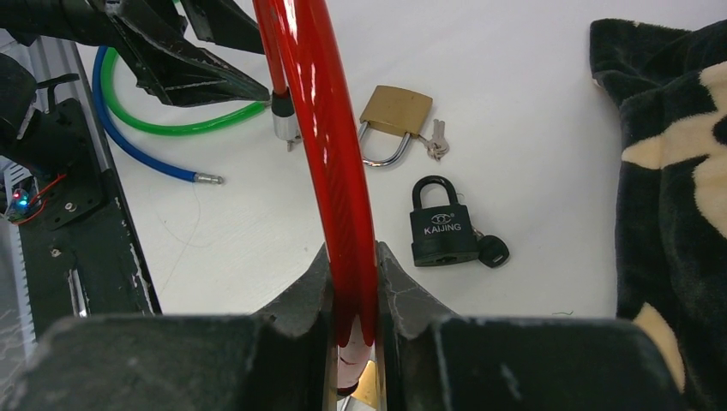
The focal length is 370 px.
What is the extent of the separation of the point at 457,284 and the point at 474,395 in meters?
0.310

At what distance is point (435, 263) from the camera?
33.0cm

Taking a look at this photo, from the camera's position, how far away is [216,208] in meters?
0.401

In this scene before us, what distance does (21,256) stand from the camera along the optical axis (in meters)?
0.408

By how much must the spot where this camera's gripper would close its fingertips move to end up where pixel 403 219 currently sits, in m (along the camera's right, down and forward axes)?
(0.042, -0.004, 0.212)

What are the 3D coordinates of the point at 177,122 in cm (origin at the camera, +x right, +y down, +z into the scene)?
(-23.3, -10.6, 46.5)

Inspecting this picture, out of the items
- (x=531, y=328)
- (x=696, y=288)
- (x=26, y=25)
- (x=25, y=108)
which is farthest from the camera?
(x=25, y=108)

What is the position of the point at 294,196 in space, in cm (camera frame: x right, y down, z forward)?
(-7.1, -1.1, 39.2)

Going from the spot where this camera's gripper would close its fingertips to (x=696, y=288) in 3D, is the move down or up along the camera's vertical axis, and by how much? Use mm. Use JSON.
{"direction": "down", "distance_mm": 33}

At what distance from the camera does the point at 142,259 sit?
1.276 feet

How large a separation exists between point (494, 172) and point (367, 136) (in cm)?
13.9

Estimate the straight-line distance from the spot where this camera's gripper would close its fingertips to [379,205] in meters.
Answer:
0.224

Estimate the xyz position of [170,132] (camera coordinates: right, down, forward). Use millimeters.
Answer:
(-235, -91, 452)

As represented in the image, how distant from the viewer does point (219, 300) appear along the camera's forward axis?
1.167ft

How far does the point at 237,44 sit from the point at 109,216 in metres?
0.250

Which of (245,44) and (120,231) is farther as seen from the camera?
(120,231)

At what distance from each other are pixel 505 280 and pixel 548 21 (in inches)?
12.87

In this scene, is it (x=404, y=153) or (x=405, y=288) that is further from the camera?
(x=404, y=153)

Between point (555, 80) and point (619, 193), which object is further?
point (555, 80)

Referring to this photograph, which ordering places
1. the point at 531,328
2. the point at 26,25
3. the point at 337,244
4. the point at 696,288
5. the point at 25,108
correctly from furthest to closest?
the point at 25,108, the point at 26,25, the point at 696,288, the point at 337,244, the point at 531,328

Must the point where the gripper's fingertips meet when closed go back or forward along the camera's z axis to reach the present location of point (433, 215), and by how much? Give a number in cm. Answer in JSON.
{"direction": "forward", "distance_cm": 18.3}

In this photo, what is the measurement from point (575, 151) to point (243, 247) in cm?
34.5

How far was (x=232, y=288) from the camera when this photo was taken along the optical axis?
35.9cm

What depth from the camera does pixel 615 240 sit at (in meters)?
0.323

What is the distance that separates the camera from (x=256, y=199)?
0.397 m

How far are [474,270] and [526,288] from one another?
4.5 cm

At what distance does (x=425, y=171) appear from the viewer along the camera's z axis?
0.380 meters
